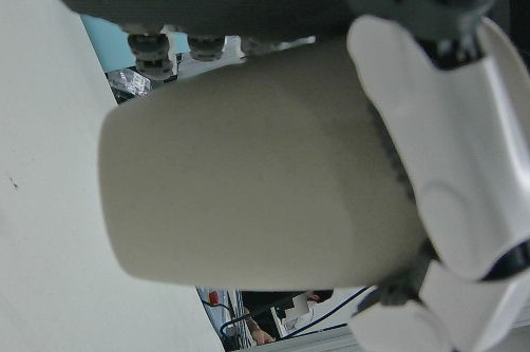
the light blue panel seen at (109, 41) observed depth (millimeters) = 614
